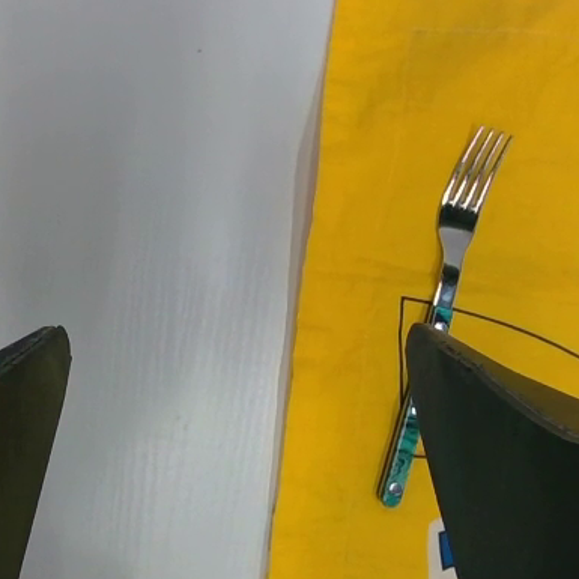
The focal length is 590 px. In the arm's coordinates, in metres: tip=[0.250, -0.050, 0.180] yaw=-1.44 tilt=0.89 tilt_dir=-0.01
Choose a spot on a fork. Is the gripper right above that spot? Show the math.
Fork: at (462, 200)
Going straight down, the gripper lands at: (188, 304)
Gap right in the image ≈ 0.153 m
Gap up in the image ≈ 0.057 m
Image right, in the arm's axes = (cos(yaw), sin(yaw)) = (cos(-1.44), sin(-1.44)) = (0.130, -0.991)
Image up, in the arm's axes = (-sin(yaw), cos(yaw)) = (0.991, 0.130)
Move = gap right × image right + gap up × image up = 0.153 × (0.130, -0.991) + 0.057 × (0.991, 0.130) = (0.076, -0.144) m
Target = tip + move = (0.250, -0.050) + (0.076, -0.144) = (0.326, -0.194) m
Length of the move = √(0.076² + (-0.144)²) = 0.163 m
Lined up (within 0.02 m)? 0.163 ≥ 0.02, so no
